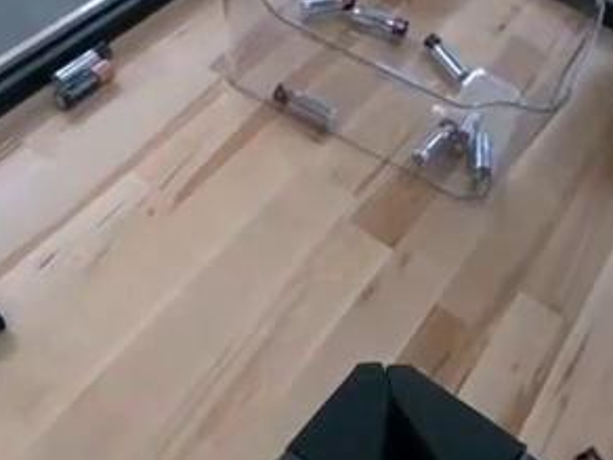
I'm trying to tell which is farther from the camera, the spot at <318, 450> or the spot at <3, 238>. spot at <3, 238>
Work out how far the spot at <320, 400> is from the camera's viewpoint. Report lengths in centimeters. 40.3
In three-dimensional space, how far apart are the spot at <416, 34> and the spot at <3, 238> (centimeters)? 38.6
is the spot at <416, 34> nearer to camera compared to the spot at <410, 257> No
the camera and the spot at <82, 290> less than 100 centimeters apart? Yes
Tell me if the spot at <527, 276> is beyond 100 centimeters from the camera. No
How distant is the spot at <527, 276> from the spot at <320, 400> (centimeters)? 18.4
